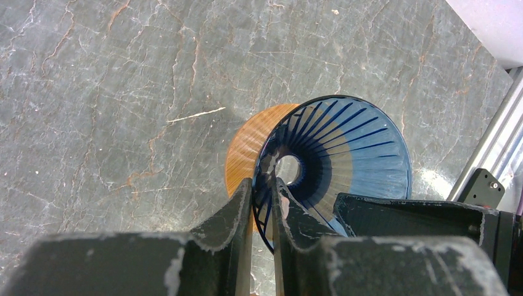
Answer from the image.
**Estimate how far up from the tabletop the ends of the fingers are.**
About 0.184 metres

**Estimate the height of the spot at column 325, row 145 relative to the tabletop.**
About 0.147 metres

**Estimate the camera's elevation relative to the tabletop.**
About 0.326 metres

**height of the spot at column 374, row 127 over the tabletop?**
About 0.177 metres

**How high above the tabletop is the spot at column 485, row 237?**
About 0.248 metres

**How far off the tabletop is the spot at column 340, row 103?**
About 0.178 metres

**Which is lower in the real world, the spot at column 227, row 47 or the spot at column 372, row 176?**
The spot at column 227, row 47

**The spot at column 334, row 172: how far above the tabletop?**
About 0.149 metres

